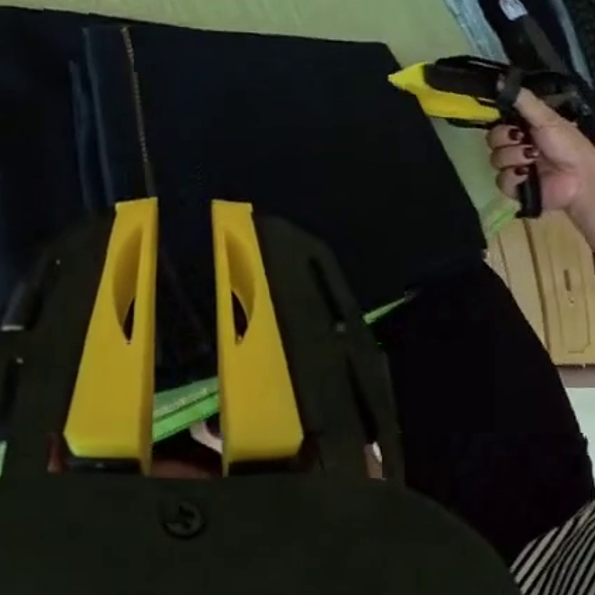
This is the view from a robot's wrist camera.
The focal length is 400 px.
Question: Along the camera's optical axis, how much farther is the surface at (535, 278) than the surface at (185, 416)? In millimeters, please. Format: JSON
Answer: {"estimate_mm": 1410}

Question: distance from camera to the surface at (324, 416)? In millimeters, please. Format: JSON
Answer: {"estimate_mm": 75}

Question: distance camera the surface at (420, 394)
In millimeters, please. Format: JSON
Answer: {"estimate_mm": 376}

